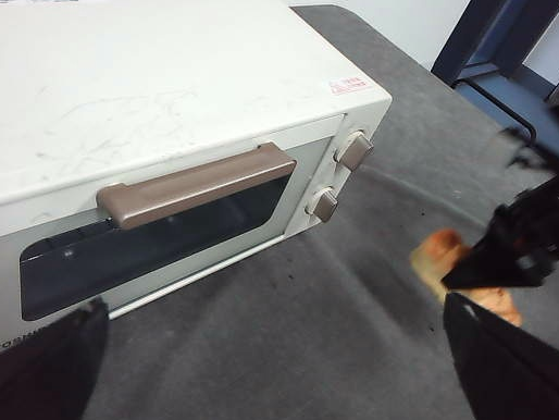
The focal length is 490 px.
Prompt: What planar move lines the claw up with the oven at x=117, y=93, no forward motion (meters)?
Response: Left by 0.105m, up by 0.018m

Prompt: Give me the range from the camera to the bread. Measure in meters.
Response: 0.450m

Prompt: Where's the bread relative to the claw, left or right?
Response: Right

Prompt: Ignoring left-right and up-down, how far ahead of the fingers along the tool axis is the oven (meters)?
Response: 0.218m

